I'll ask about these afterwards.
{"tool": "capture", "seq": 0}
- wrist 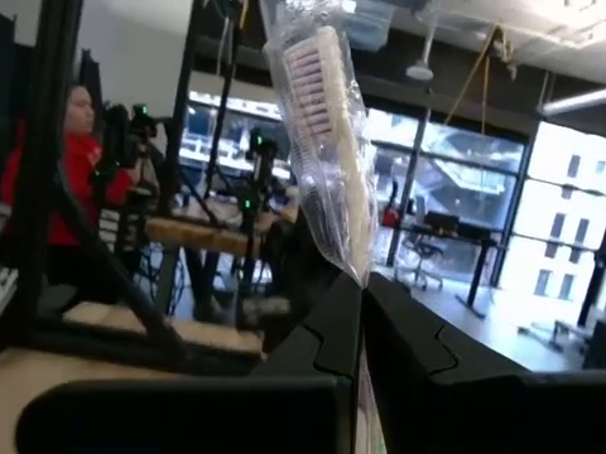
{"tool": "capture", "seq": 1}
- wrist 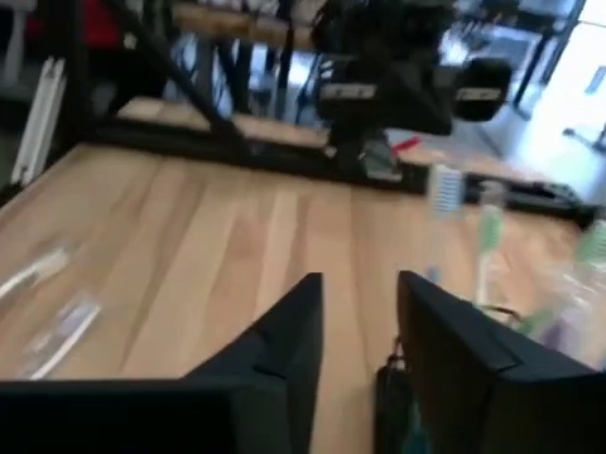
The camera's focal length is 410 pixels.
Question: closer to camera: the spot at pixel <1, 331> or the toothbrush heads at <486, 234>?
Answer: toothbrush heads at <486, 234>

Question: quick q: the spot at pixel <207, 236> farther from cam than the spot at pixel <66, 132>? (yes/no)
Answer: no

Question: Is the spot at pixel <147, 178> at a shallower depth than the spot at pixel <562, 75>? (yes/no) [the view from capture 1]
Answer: yes

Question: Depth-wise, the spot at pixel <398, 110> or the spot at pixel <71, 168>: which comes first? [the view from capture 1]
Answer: spot at pixel <398, 110>

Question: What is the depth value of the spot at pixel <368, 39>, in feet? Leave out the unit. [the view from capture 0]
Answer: 13.2

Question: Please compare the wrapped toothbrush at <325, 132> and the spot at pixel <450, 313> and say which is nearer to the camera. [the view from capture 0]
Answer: wrapped toothbrush at <325, 132>

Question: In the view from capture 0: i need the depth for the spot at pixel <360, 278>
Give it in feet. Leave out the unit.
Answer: 0.3

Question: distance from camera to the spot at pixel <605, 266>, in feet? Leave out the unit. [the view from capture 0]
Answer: 11.3

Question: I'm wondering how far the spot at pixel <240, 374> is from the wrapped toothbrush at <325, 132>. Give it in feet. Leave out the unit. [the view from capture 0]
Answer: 1.8

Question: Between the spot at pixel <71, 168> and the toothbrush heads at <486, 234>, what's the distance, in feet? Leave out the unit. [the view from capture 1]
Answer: 1.6

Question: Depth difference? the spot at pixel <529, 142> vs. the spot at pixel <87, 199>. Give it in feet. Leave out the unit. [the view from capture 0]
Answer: 8.8

